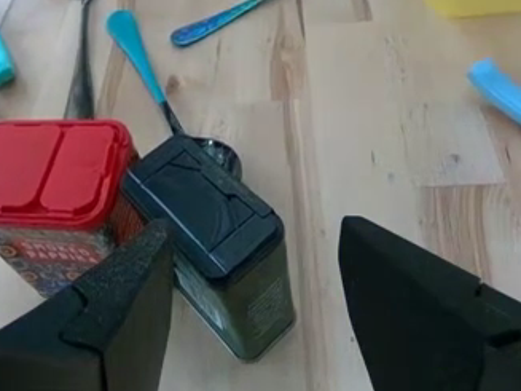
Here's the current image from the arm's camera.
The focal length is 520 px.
> Assuming grippers parked at each side edge of the image and the closer one picks things up, will the left gripper pick up the black-lidded jar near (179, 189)?
yes
> Say someone nudges the black-lidded jar straight toward the middle of the picture. Would it slide right or left?
right
> To set a sponge in the same half of the image as the red plastic lid, should the robot put it in the left or right half?
left
